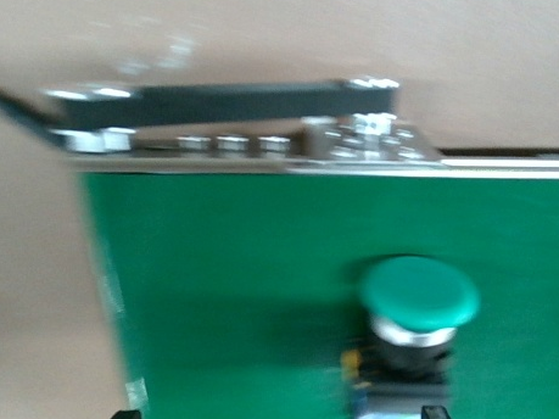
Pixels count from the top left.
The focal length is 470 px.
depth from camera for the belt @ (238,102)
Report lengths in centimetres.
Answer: 17.5 centimetres
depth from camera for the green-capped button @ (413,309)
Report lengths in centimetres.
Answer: 16.3 centimetres
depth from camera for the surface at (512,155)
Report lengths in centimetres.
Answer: 22.9 centimetres
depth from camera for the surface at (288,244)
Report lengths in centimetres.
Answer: 17.6 centimetres
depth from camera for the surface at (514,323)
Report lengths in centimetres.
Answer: 18.2 centimetres
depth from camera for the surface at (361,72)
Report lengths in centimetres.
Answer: 21.9 centimetres
